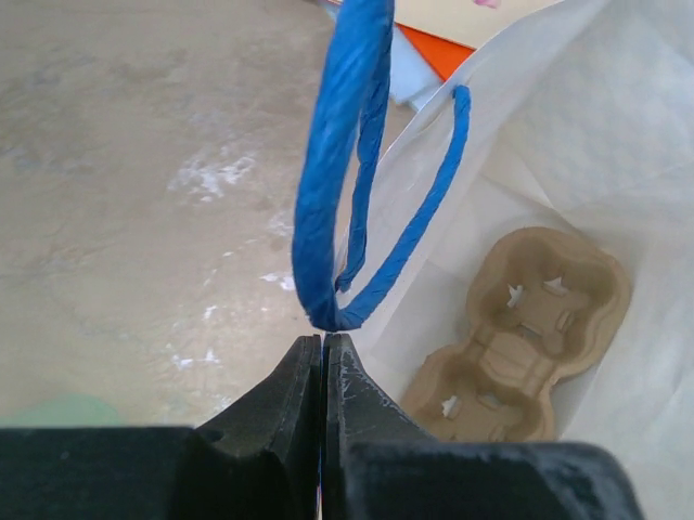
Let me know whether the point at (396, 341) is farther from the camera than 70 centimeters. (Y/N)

N.

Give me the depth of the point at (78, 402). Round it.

39 centimeters.

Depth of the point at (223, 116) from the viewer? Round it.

42 centimeters.

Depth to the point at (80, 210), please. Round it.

41 centimeters.

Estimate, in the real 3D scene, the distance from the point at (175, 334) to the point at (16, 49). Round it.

30 centimeters.

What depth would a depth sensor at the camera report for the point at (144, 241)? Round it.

41 centimeters.

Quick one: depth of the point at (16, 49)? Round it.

43 centimeters.

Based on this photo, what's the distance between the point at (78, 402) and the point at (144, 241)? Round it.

15 centimeters.

